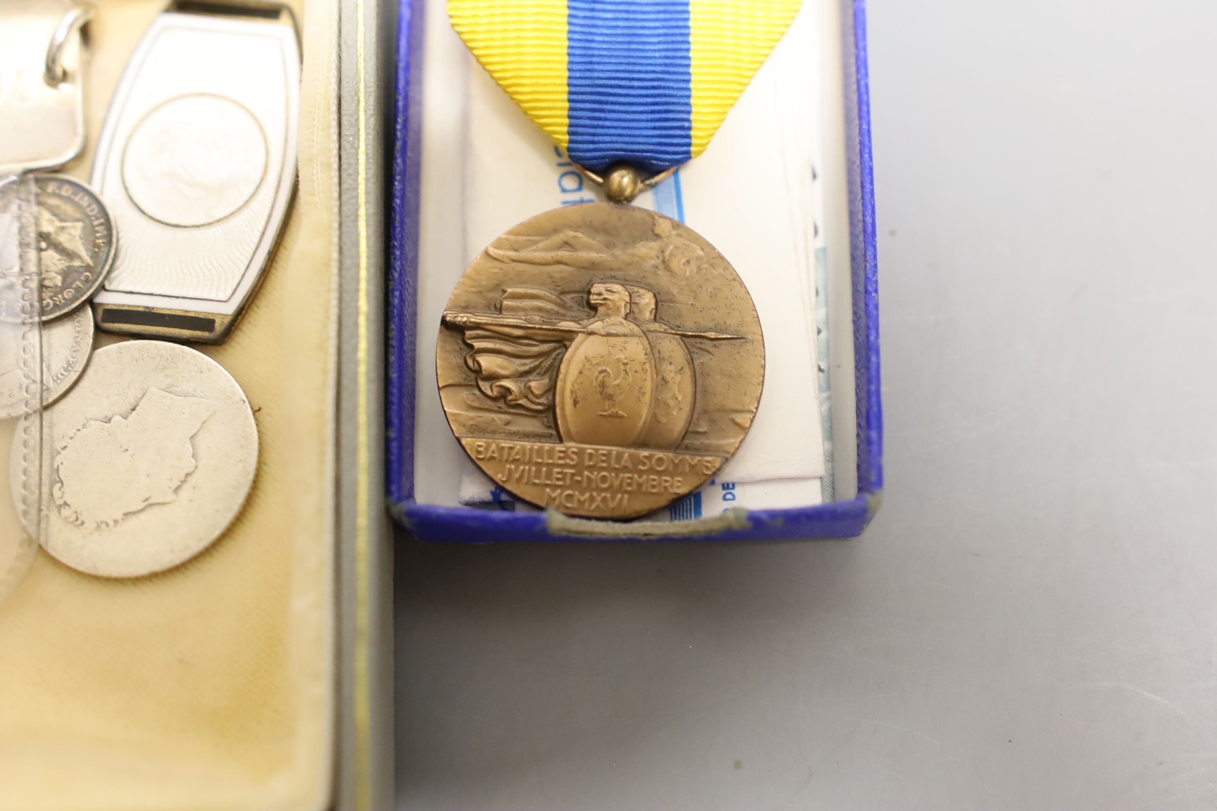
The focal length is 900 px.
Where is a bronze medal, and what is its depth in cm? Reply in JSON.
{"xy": [601, 361], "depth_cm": 8.5}
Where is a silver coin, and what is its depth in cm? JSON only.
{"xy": [144, 460], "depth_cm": 8.2}
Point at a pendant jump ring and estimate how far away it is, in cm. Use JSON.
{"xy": [624, 180], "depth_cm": 9.2}
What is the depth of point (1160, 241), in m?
0.106
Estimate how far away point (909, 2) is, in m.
0.111
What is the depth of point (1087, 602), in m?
0.095
